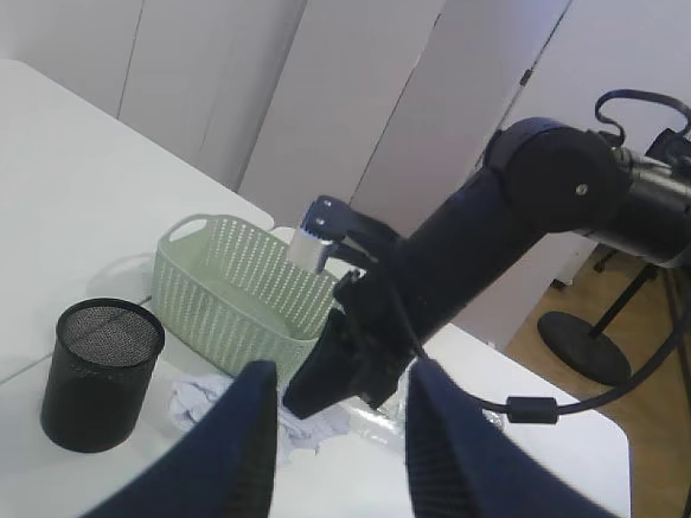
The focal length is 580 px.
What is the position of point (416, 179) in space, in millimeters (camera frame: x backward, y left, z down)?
(-1833, -224, -250)

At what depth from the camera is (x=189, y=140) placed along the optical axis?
1655mm

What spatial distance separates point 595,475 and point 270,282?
18.25 inches

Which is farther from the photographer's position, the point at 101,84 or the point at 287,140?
the point at 287,140

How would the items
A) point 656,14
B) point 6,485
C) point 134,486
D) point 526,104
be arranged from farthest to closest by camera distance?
point 526,104 > point 656,14 > point 6,485 > point 134,486

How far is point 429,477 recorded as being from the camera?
98 millimetres

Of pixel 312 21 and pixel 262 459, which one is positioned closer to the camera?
pixel 262 459

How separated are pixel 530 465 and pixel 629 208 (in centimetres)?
34.3

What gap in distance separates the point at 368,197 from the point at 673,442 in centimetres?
157.9

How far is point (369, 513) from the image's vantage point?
1.809 ft

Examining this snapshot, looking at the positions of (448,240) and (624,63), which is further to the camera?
(624,63)

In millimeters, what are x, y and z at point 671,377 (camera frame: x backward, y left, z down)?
(-2799, -1525, 554)

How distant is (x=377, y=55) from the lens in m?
1.738

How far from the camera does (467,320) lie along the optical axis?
2.025 metres

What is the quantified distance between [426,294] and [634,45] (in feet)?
4.774

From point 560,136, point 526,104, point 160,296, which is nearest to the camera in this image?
point 560,136

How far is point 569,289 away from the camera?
315.0 centimetres

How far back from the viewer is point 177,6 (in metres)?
1.320

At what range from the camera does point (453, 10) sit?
1623mm

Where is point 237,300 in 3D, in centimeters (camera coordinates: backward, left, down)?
(-72.2, 13.4, 5.2)

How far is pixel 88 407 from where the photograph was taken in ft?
1.510

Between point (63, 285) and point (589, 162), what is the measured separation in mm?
542

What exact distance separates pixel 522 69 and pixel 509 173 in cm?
140.3
